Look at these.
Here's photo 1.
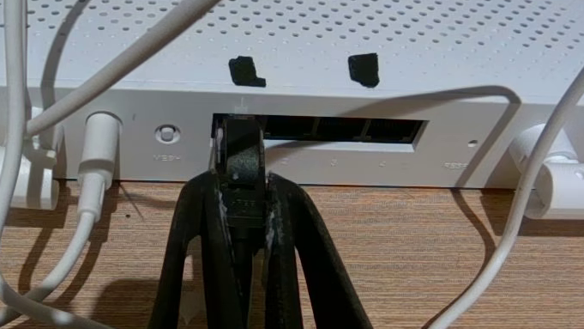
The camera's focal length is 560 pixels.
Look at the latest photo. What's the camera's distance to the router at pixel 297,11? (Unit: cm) 17.6
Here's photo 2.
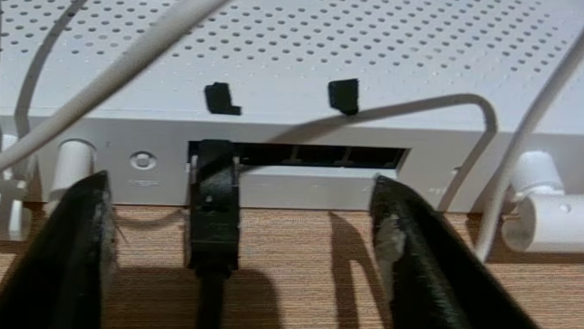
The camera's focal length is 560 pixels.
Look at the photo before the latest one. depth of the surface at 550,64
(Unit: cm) 17.7
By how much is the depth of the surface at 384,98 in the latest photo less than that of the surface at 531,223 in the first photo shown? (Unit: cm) 2.8
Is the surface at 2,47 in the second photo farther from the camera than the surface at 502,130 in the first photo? no
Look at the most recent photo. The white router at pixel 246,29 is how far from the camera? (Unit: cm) 17.1
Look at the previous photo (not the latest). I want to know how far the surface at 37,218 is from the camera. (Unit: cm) 15.5
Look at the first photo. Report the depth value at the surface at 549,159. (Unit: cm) 16.9
